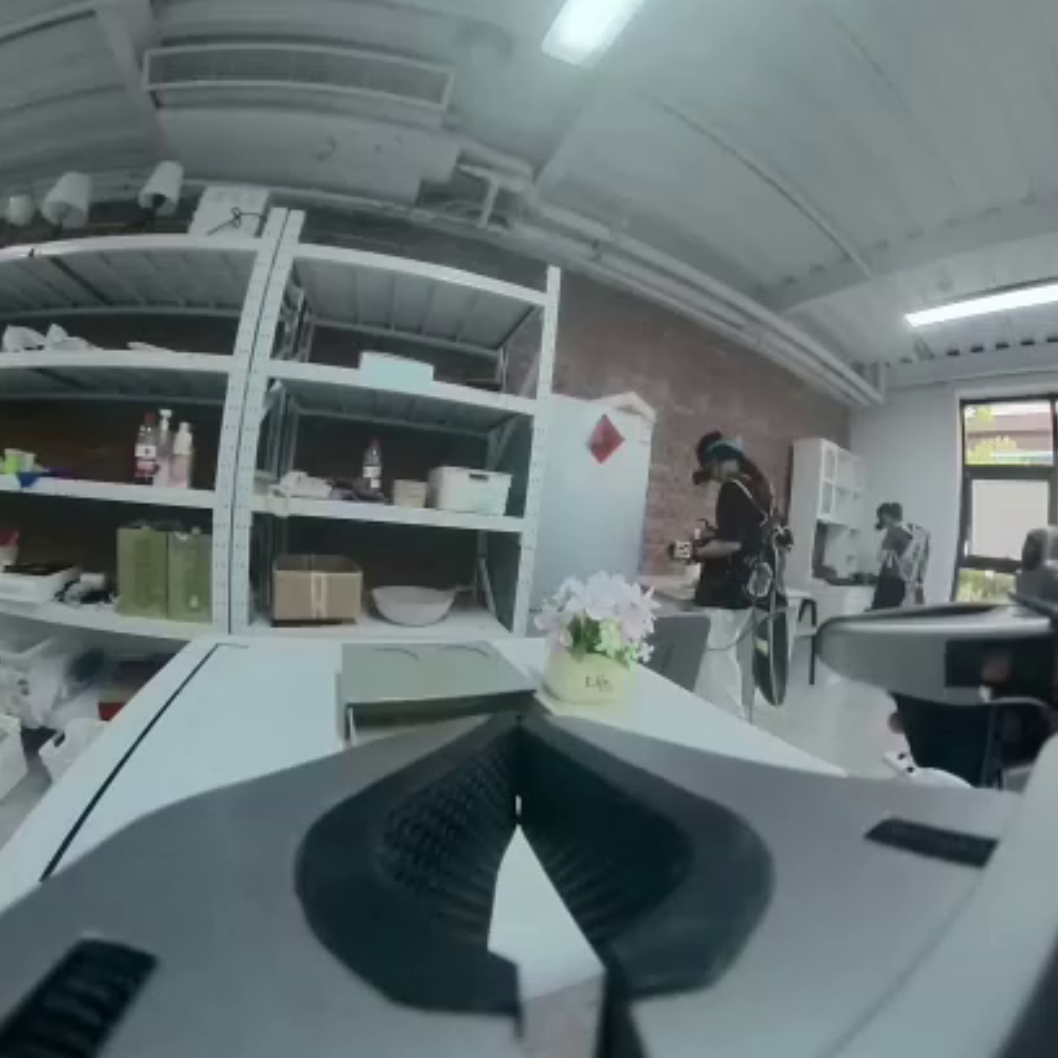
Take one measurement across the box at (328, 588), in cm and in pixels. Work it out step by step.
Real size ≈ 27.6 cm
Edge pixels: (273, 588), (361, 588)
Apparent size = 361 − 273 = 88 px
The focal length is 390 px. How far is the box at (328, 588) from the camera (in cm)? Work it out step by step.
Distance = focal length × real size ÷ apparent size = 390 × 27.6 ÷ 88 = 122.3 cm
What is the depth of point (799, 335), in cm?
220.2
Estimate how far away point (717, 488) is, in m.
2.52
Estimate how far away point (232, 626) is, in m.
1.07
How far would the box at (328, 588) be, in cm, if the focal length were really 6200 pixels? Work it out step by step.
Distance = focal length × real size ÷ apparent size = 6200 × 27.6 ÷ 88 = 1944.5 cm
